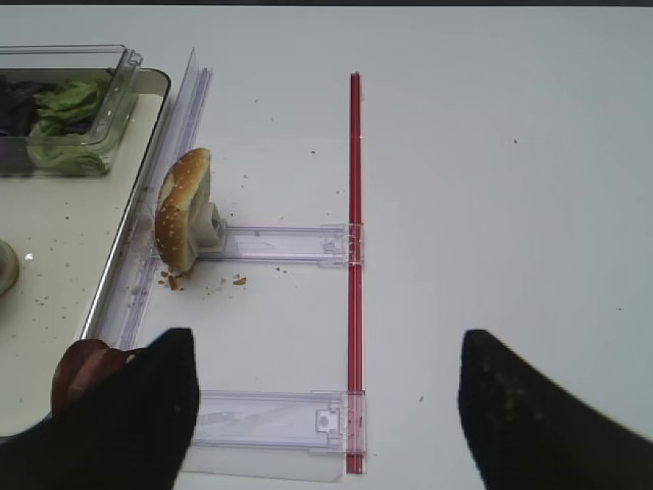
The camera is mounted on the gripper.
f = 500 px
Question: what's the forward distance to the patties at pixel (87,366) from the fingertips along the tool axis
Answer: 0.141 m

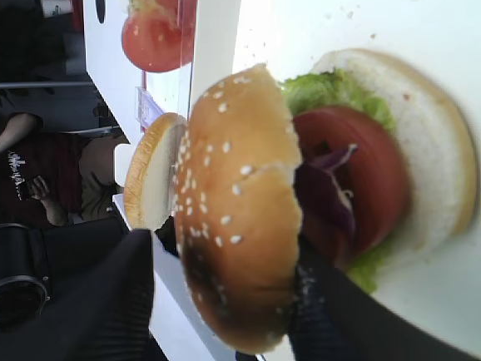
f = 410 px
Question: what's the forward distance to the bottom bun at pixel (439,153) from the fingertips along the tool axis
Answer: 0.013 m

